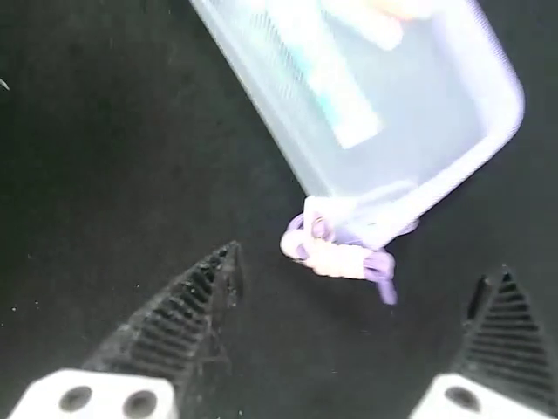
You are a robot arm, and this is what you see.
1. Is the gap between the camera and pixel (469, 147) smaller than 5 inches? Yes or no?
No
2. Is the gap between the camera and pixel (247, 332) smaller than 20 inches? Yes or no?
Yes
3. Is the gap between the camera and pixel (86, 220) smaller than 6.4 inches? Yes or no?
No
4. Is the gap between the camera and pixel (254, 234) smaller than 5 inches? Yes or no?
No
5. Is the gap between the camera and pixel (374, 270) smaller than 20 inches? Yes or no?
Yes
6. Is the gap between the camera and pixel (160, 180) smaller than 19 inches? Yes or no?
Yes
